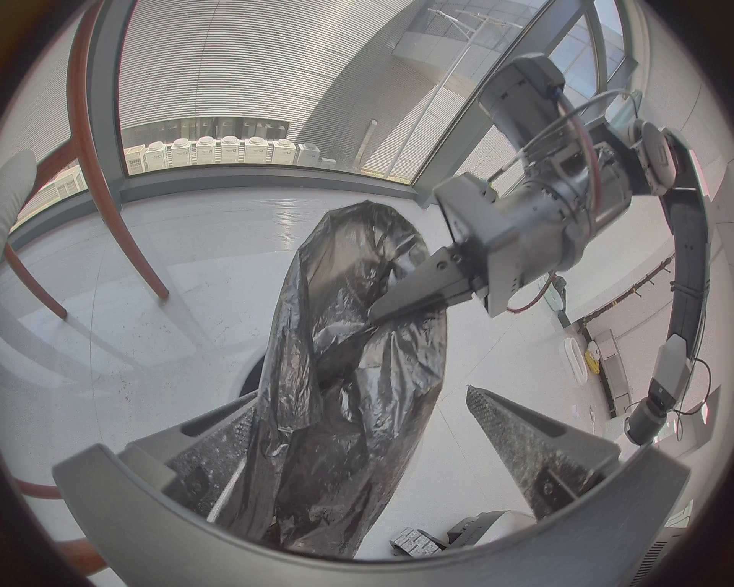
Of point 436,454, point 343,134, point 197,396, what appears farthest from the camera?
point 343,134

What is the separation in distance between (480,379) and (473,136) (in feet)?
3.811

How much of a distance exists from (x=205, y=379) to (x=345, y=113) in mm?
973

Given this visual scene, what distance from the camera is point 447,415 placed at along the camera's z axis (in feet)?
1.685

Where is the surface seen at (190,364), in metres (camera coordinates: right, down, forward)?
(-0.366, 0.149, 0.316)

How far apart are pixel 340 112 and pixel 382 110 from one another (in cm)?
19.3

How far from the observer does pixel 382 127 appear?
2.420 feet

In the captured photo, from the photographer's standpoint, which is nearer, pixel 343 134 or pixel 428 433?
pixel 428 433

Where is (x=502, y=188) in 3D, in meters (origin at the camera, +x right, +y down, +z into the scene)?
(1.396, -1.075, 1.644)

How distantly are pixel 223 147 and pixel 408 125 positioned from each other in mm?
814

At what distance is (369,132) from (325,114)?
227 millimetres

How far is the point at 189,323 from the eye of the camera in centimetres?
35.7

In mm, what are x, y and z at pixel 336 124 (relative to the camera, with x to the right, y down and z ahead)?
(-122, -682, 644)

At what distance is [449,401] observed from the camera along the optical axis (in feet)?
1.788

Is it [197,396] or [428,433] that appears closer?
[197,396]

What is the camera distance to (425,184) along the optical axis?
1.097m

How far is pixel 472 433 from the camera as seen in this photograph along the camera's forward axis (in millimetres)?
501

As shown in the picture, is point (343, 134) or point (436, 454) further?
point (343, 134)

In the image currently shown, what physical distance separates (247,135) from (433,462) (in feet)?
3.862

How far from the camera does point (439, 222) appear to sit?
4.011 ft

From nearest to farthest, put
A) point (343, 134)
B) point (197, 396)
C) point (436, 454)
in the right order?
point (197, 396) < point (436, 454) < point (343, 134)

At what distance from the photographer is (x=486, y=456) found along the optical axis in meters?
0.463

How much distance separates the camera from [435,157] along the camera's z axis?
99.0 cm
